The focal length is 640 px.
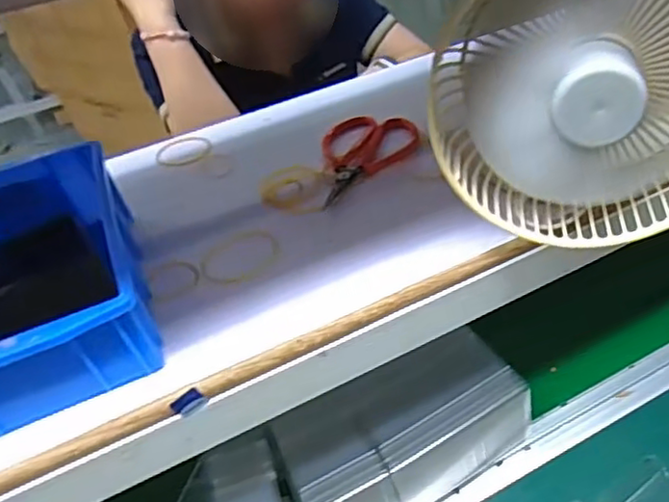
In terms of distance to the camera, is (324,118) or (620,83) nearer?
(620,83)

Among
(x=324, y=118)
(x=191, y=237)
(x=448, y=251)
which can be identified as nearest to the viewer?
(x=448, y=251)

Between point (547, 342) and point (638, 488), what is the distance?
0.479 metres

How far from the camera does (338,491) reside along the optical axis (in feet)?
1.635

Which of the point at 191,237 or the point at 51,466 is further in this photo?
the point at 191,237

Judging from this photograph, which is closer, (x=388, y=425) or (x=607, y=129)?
(x=607, y=129)

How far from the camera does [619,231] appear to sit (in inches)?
15.97

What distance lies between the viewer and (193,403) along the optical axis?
40.6 centimetres

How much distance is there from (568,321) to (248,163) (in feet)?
1.954

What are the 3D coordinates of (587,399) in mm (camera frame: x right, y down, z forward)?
(244, 143, 577)

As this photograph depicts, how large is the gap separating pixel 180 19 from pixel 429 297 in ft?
2.251

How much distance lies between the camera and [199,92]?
36.77 inches

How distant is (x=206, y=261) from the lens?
0.486 metres

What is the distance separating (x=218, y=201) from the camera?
0.541 metres

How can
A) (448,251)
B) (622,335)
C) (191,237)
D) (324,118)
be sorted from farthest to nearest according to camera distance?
(622,335) > (324,118) > (191,237) > (448,251)

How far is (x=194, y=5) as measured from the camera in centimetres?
96.1

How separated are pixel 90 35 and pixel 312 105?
201.4 centimetres

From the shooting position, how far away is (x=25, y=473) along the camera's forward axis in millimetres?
392

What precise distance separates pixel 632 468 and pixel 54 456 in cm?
43.5

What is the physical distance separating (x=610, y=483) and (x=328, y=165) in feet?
1.183

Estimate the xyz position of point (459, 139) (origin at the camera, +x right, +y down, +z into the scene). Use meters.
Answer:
(0.082, -0.072, 0.408)

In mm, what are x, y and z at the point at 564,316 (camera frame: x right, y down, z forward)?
(361, 102, 949)

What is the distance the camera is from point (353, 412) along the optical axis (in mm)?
525
